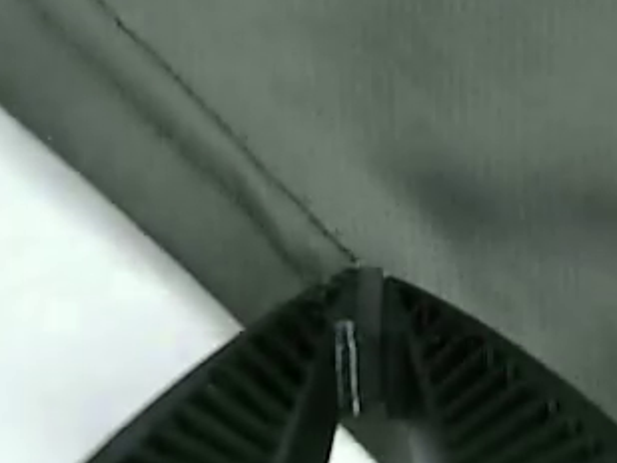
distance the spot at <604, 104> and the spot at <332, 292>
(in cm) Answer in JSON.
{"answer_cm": 4.6}
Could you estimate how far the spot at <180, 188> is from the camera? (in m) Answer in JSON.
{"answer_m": 0.137}
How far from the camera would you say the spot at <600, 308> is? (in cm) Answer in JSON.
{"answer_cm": 13.1}
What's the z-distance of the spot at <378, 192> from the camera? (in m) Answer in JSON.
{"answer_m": 0.132}
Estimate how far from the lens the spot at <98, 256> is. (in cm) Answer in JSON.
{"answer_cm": 14.7}
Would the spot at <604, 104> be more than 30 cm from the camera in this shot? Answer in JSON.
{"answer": false}
